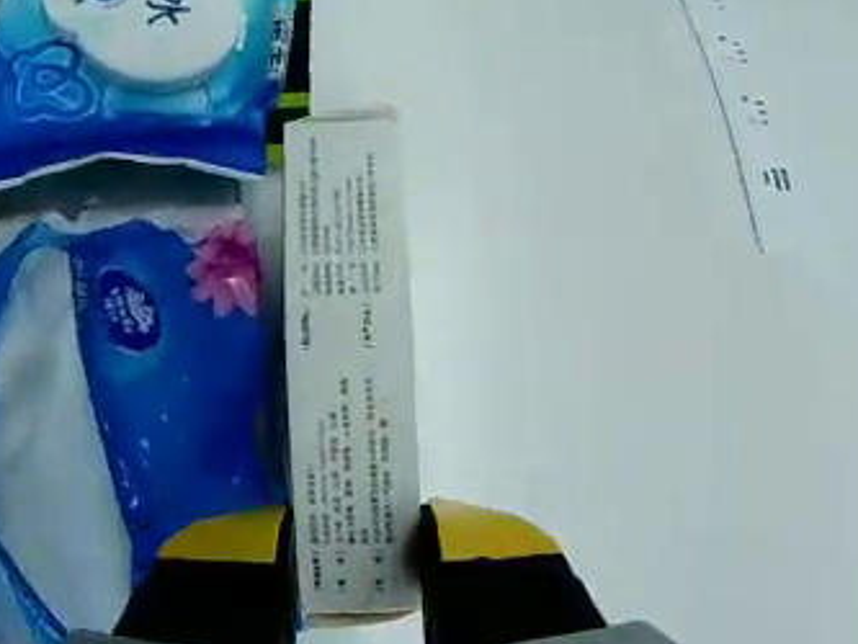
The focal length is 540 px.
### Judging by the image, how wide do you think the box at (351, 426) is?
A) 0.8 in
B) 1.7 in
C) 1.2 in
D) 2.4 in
C

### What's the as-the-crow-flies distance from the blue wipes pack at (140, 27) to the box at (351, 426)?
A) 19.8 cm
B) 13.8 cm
B

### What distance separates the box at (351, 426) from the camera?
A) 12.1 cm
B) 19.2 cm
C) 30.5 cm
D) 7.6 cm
A

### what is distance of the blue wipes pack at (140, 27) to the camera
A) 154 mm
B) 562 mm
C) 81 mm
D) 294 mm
A

